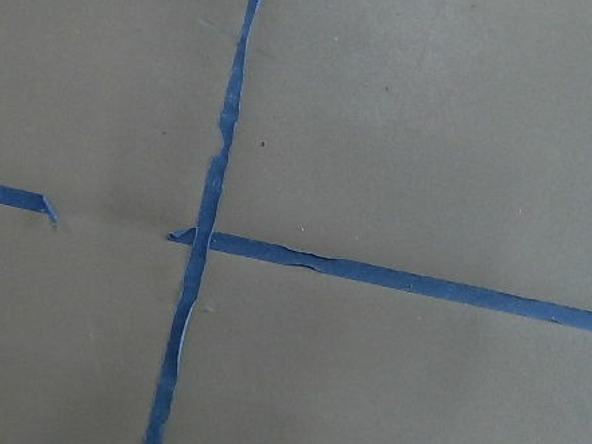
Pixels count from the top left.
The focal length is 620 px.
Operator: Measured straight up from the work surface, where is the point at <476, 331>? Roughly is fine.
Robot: It's 0 inches up.
